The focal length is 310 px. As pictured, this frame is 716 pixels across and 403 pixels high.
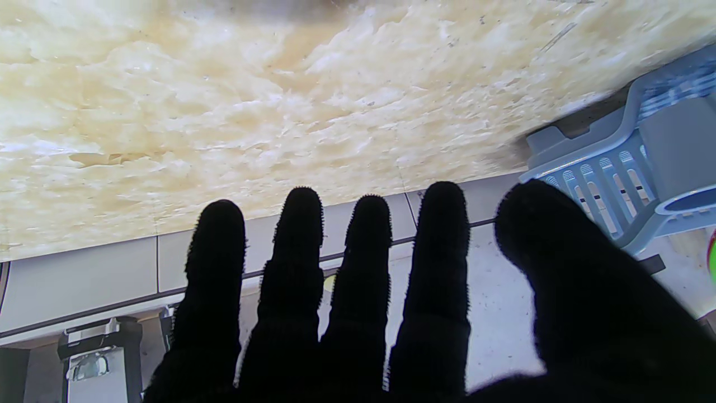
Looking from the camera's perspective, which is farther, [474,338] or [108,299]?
[474,338]

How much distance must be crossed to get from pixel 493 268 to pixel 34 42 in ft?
2.31

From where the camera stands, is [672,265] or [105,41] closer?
[105,41]

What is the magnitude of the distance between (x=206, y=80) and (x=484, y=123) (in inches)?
12.73

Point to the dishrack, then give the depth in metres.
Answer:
[632,162], 0.351 metres

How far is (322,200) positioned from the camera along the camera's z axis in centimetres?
54.4

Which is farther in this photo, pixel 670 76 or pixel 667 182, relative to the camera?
pixel 670 76

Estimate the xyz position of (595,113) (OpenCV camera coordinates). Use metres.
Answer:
(0.354, -0.122, 0.427)

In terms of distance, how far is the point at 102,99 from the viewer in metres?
0.20

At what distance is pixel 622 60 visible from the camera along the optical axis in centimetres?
31.0

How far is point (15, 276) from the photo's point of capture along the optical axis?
46.4 cm

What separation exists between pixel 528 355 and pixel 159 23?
75.3 cm

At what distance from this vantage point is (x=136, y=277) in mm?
478

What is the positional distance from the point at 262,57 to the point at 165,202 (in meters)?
0.27

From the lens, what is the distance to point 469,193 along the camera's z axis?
0.67m

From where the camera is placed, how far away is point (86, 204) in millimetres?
339

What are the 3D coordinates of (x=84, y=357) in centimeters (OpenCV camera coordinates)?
(-36.5, 22.1, 42.2)

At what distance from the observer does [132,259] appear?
0.49m
